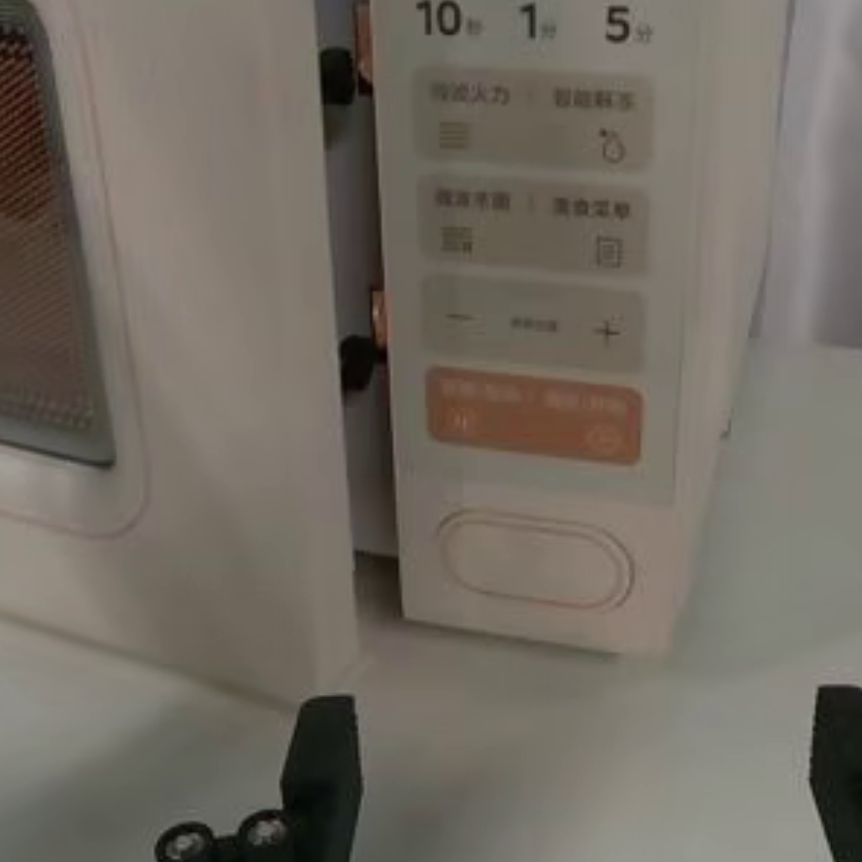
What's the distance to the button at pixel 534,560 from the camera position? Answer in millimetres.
323 mm
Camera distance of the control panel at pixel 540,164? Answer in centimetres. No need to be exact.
28 cm
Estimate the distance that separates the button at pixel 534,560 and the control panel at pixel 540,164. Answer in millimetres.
114 mm
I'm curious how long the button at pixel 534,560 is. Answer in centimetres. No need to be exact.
5 cm
